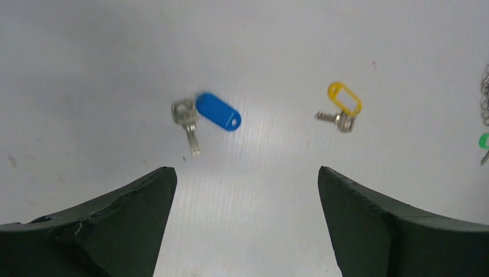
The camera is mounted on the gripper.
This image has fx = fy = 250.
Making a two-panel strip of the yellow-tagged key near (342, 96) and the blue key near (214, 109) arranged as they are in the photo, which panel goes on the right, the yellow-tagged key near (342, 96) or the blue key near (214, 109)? The yellow-tagged key.
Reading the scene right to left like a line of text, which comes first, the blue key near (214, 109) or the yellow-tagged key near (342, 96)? The yellow-tagged key.
